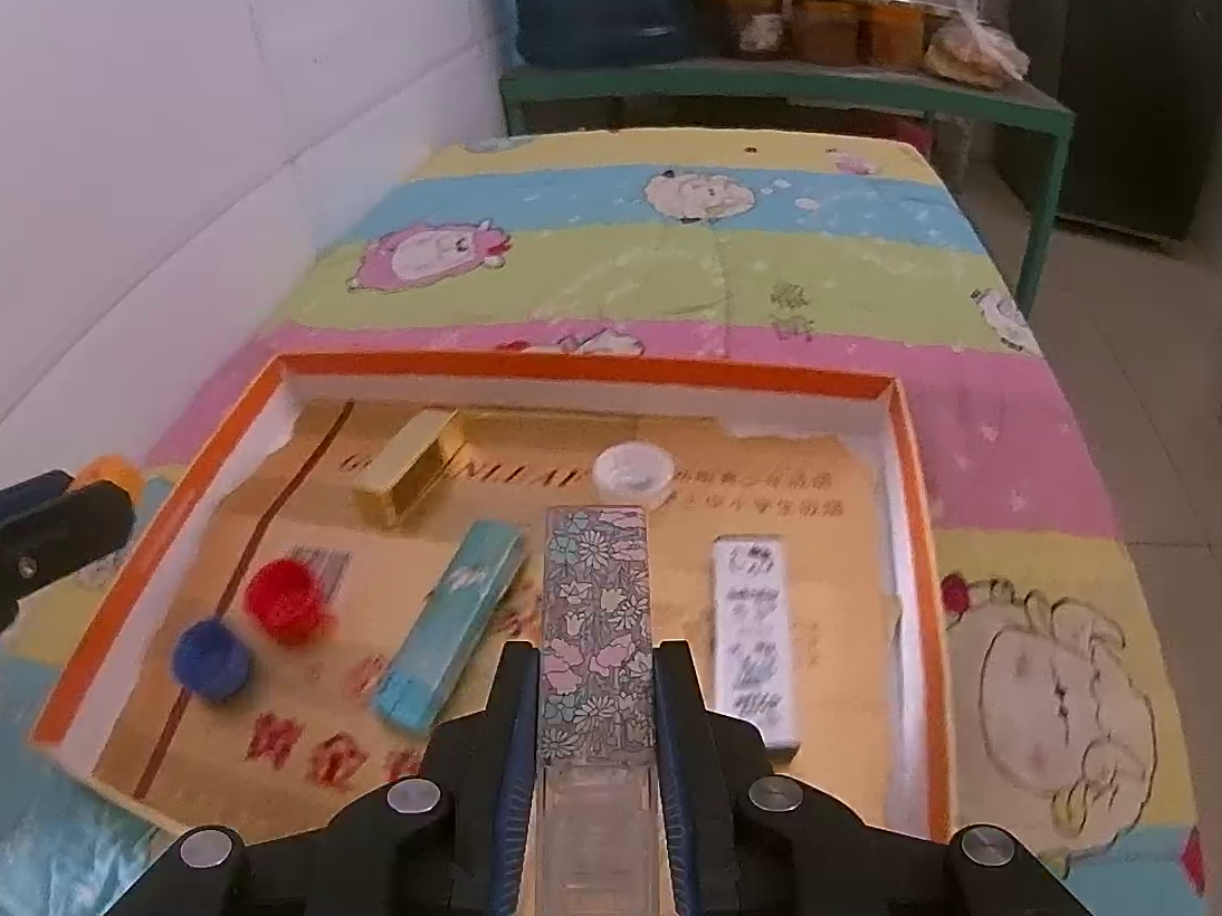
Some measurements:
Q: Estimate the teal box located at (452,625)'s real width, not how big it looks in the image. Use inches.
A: 0.9 in
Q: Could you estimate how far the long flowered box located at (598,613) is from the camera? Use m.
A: 0.122 m
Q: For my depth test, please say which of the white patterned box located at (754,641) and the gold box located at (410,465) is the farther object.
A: the gold box
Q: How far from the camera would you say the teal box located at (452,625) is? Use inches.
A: 8.8 in
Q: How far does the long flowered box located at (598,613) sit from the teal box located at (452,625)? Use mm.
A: 117 mm
